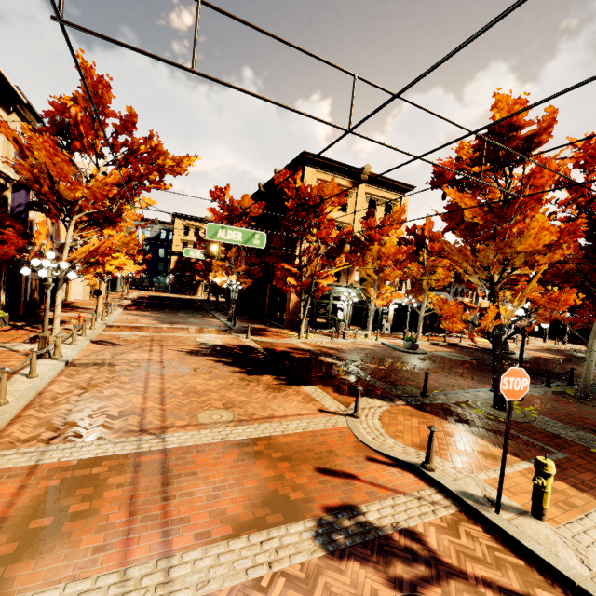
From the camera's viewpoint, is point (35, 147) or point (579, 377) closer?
point (35, 147)

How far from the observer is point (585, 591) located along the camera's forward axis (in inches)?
144

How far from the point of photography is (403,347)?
68.2ft

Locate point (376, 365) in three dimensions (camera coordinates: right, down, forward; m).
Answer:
(3.99, 3.42, 15.12)

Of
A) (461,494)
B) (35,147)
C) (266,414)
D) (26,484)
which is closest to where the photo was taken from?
(26,484)

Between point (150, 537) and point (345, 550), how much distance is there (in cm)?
261

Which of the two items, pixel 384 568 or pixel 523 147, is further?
pixel 523 147

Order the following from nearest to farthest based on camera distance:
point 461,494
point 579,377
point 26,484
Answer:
point 26,484 < point 461,494 < point 579,377

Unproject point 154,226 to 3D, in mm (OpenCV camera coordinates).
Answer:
(-31021, -15360, 64250)

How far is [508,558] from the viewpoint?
418cm

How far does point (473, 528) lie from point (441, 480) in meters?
0.95

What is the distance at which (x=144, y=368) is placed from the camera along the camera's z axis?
10.9 meters

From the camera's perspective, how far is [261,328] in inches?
911

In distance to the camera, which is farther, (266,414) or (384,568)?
(266,414)

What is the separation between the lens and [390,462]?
20.7 ft

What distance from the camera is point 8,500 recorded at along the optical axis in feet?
14.0

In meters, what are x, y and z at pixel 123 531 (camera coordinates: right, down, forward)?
(-2.33, 3.11, 3.97)

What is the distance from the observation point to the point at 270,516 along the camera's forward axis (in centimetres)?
449

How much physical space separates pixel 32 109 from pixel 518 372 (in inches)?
982

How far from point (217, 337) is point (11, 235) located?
33.7 ft

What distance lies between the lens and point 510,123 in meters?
9.95

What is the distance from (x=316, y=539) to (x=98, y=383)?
8.00 meters

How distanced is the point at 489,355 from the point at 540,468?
20296 millimetres
